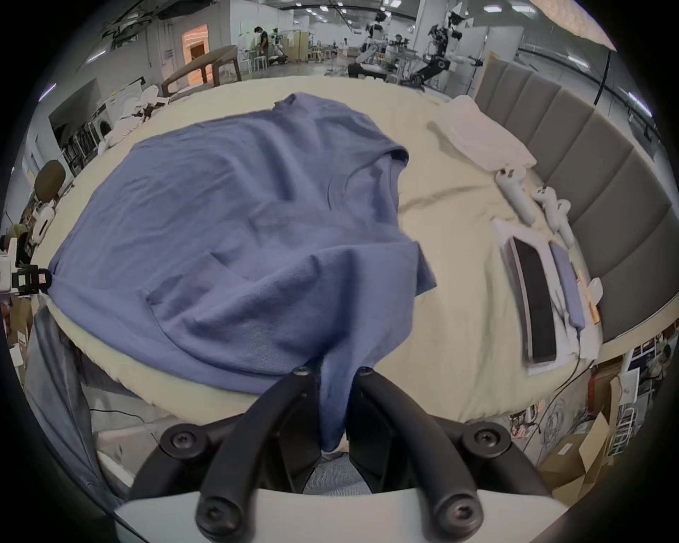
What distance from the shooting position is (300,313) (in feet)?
0.408

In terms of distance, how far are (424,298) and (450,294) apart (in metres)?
0.030

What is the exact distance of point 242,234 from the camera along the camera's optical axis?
0.176 meters

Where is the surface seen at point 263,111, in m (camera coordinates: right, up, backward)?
(-0.170, 0.358, -0.334)

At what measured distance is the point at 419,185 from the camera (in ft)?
0.784

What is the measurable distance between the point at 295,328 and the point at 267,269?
0.059m

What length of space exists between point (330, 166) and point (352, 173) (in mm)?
31

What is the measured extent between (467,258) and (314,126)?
325mm

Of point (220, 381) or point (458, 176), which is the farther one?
point (458, 176)

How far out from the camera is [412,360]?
13.8 cm

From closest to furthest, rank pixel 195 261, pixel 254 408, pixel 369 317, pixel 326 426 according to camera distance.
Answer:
pixel 254 408 < pixel 326 426 < pixel 369 317 < pixel 195 261

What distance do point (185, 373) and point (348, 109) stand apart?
0.520 m

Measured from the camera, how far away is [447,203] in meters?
0.228

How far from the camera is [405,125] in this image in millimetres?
346

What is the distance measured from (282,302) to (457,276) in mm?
162

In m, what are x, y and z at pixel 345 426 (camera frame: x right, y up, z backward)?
(0.003, -0.078, -0.082)

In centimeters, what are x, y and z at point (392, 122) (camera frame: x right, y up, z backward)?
(11.3, 32.2, -34.5)

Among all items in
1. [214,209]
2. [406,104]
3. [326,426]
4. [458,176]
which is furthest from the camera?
[406,104]

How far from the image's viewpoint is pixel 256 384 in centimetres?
11.6

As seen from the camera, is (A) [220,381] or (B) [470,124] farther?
(B) [470,124]

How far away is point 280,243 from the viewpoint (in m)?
0.172

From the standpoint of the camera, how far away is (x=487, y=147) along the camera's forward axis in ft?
0.947

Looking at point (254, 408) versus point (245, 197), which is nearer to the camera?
point (254, 408)
